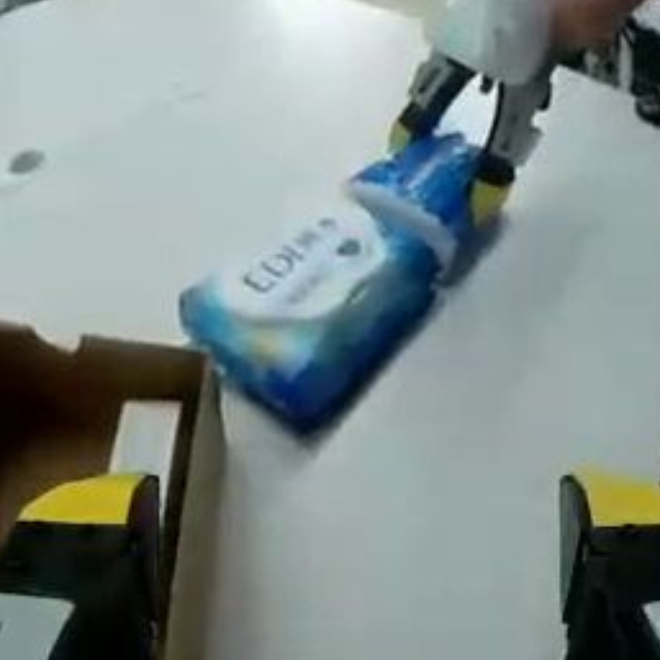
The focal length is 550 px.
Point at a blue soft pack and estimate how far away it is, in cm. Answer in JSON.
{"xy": [309, 314], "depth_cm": 28.1}
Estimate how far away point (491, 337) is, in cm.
36.6
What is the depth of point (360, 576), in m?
0.237
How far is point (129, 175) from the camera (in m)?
0.465
